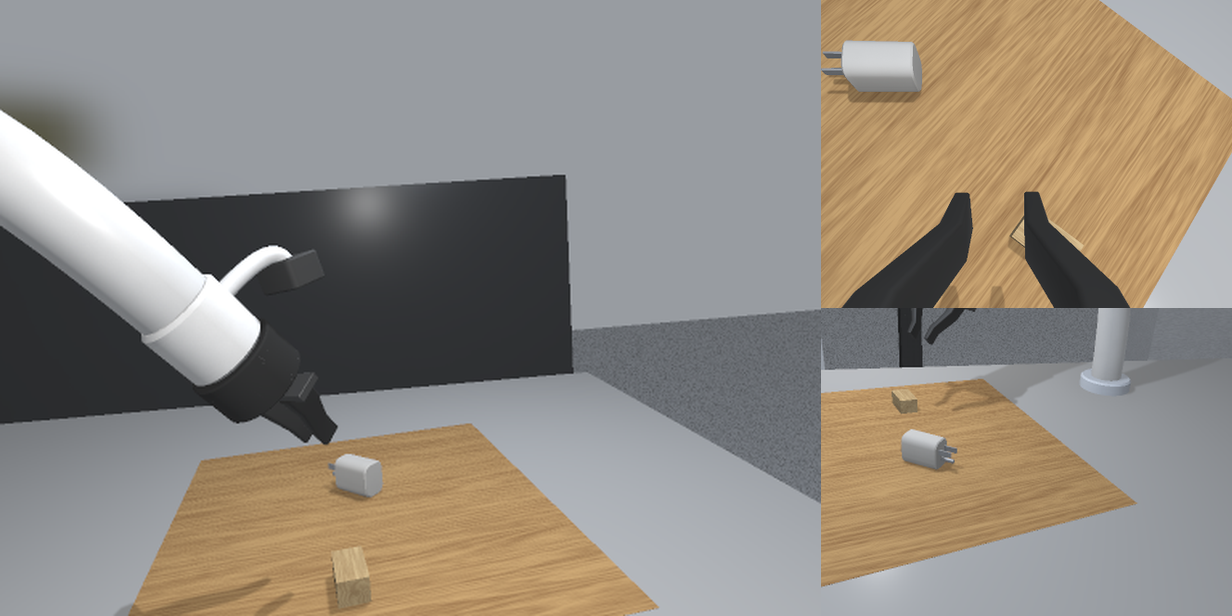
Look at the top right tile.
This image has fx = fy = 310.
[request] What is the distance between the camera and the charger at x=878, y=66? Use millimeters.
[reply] 202 millimeters
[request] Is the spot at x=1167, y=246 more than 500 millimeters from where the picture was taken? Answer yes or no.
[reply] no
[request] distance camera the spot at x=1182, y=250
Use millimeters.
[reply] 237 millimeters
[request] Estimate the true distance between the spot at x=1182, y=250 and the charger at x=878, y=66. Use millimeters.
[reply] 257 millimeters
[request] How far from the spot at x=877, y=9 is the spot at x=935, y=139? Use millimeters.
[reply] 121 millimeters
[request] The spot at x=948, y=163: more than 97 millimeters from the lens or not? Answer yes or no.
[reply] yes
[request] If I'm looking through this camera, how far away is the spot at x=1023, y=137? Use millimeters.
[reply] 241 millimeters
